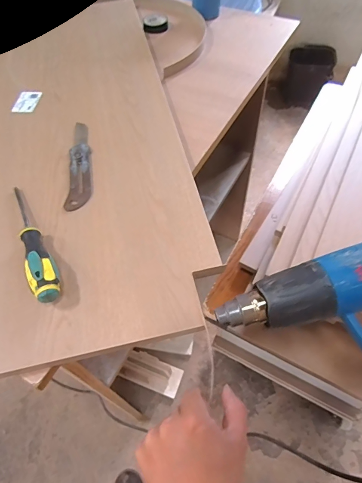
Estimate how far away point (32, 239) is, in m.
0.421
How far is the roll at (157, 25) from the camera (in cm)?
78.4
